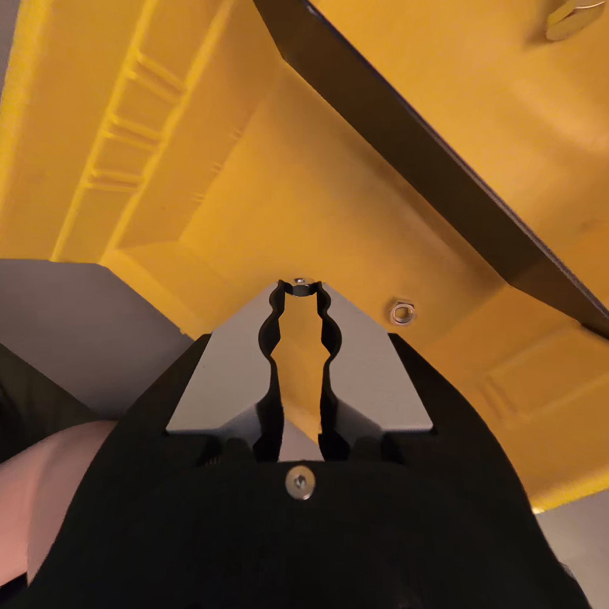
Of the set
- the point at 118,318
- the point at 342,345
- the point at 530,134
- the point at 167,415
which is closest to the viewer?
the point at 167,415

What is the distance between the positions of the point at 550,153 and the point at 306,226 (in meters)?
0.135

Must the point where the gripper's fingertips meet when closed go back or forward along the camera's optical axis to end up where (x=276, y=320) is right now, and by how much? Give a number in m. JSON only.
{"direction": "back", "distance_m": 0.048}

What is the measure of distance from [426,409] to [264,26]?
169 millimetres

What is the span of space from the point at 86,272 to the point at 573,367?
0.322 m

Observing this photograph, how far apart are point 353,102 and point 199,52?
66 mm

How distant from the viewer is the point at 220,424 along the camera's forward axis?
64 millimetres

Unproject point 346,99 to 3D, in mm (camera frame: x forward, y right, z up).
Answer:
(114, 19, 91)

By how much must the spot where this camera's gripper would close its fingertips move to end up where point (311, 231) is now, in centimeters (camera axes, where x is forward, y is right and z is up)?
(1.8, 0.6, 3.4)

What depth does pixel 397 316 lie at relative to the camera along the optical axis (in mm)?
175

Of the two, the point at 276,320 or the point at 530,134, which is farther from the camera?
the point at 530,134

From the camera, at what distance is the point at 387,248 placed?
0.164 m

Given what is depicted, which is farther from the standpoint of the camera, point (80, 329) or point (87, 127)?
point (80, 329)

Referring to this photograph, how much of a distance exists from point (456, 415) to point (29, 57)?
0.494 ft

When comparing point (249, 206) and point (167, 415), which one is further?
point (249, 206)

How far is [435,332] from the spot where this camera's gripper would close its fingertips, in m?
0.099

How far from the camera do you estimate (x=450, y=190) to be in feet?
0.345

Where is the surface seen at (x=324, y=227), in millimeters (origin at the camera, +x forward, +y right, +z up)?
(168, 13, 51)

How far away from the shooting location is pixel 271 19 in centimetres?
10.3

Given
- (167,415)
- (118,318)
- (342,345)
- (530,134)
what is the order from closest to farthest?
(167,415) → (342,345) → (530,134) → (118,318)

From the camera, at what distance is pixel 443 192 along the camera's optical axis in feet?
0.377

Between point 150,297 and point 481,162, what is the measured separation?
0.203 m

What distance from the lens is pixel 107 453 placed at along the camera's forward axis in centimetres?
5.8

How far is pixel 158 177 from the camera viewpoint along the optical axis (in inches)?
5.27

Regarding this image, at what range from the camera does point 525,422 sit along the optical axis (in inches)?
4.01

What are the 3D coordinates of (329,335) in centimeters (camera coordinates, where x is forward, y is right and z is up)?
(10.2, 1.0, -1.2)

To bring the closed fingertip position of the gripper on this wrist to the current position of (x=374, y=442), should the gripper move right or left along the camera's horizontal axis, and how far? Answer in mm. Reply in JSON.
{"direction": "right", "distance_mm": 18}
